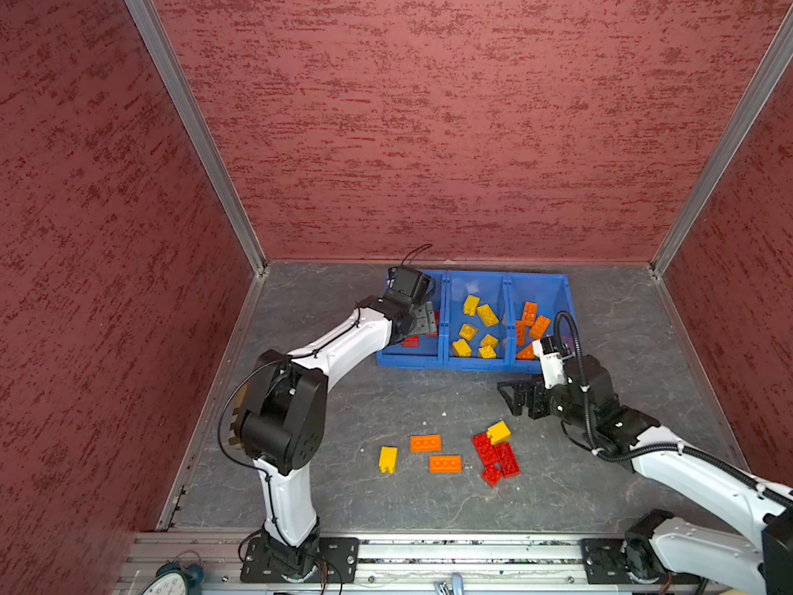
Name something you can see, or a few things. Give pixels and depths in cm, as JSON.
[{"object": "yellow lego", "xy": [499, 433], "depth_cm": 89.1}, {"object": "yellow lego bottom left small", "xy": [388, 457], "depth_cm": 85.9}, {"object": "red lego cluster", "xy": [498, 460], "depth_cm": 86.3}, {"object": "orange lego stack", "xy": [437, 464], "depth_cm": 86.8}]
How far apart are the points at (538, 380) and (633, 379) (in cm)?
37.5
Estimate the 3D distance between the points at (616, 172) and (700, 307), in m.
0.419
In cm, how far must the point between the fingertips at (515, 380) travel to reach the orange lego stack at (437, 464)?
23.7
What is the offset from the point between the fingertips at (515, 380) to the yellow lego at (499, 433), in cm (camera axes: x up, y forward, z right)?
-11.8, 3.7, -2.8
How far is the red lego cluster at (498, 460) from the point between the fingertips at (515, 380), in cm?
16.9
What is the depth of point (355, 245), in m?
1.232
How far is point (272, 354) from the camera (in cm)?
52.5
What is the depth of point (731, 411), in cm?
98.6
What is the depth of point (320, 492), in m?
0.841
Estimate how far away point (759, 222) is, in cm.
89.2
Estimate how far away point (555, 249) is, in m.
1.229
